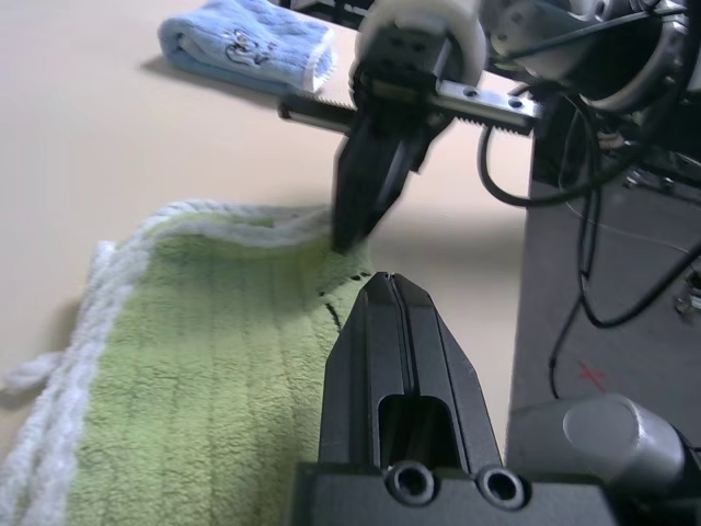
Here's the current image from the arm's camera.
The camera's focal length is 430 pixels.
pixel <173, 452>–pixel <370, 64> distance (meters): 0.182
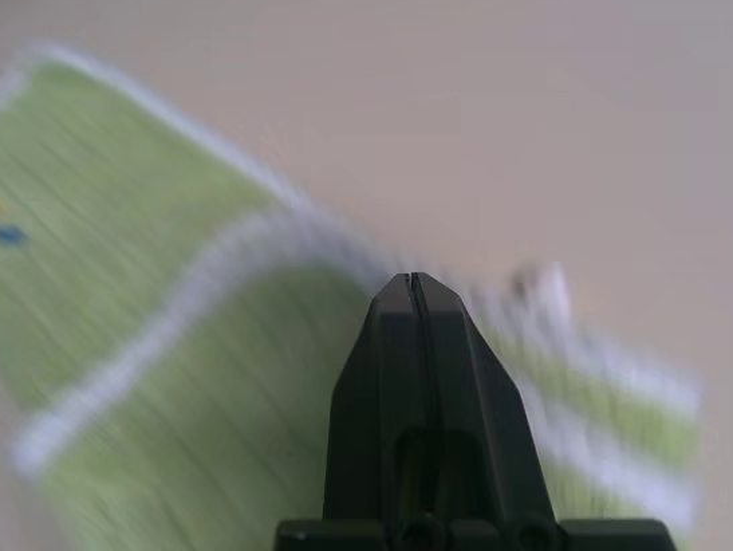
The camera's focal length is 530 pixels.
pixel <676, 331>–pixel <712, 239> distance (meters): 0.032
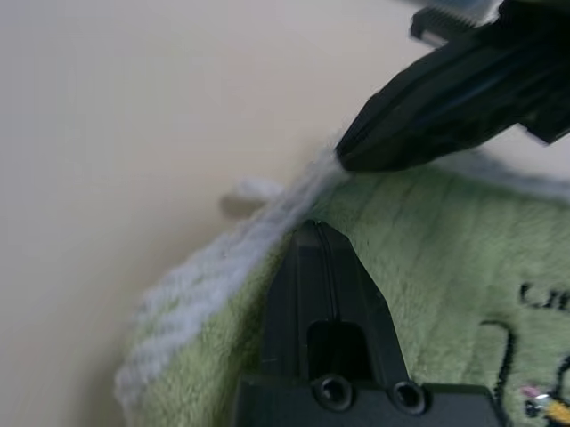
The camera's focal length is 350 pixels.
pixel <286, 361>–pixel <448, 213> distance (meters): 0.107
